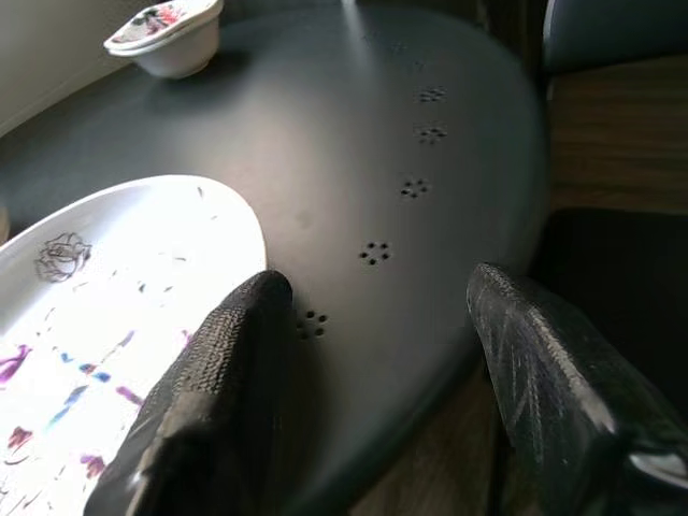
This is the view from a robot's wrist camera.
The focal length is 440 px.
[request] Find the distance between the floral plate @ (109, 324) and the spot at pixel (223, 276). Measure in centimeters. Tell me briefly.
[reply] The floral plate @ (109, 324) and the spot at pixel (223, 276) sit about 6.9 centimeters from each other.
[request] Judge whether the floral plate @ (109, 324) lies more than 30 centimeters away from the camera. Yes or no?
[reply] No
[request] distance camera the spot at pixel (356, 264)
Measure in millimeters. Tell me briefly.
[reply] The camera sees the spot at pixel (356, 264) at a depth of 224 millimeters.
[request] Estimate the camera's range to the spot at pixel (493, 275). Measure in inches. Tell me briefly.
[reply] Measured from the camera, the spot at pixel (493, 275) is 3.7 inches away.
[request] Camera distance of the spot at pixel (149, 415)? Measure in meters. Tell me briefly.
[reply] The camera sees the spot at pixel (149, 415) at a depth of 0.061 meters.
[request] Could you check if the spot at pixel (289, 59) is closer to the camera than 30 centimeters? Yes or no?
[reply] No
